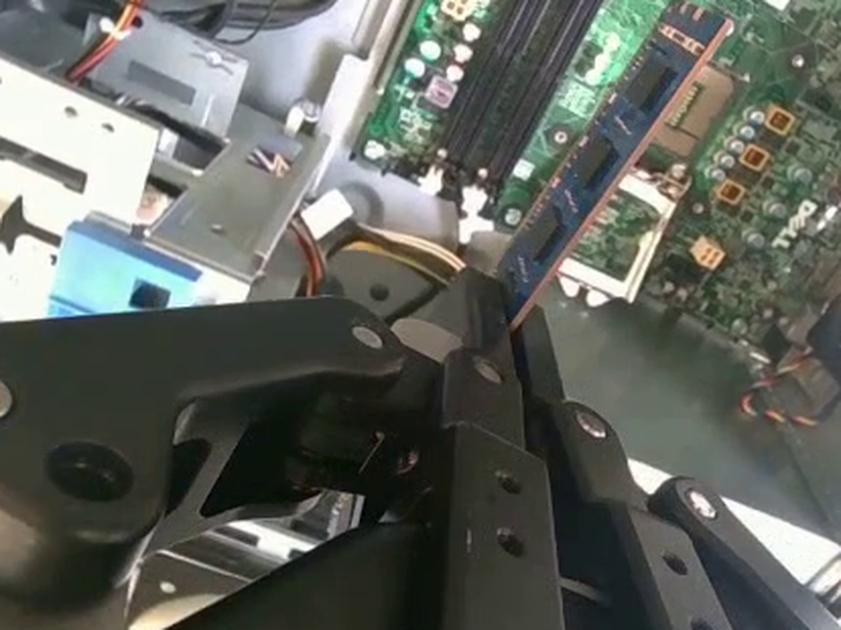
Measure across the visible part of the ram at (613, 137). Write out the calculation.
True size ≈ 5.8 cm
Opposite edges: (507, 285), (706, 10)
Size in pixels = sqrt((706 - 507)^2 + (285 - 10)^2) = 339 px
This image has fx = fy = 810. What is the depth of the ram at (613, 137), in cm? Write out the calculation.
Depth = focal length * true size / size in pixels = 810 * 5.8 / 339 = 13.9 cm
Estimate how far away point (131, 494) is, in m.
0.069
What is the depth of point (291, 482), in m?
0.106
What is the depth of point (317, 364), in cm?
9.6
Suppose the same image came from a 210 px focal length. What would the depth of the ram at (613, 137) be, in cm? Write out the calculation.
Depth = focal length * true size / size in pixels = 210 * 5.8 / 339 = 3.6 cm
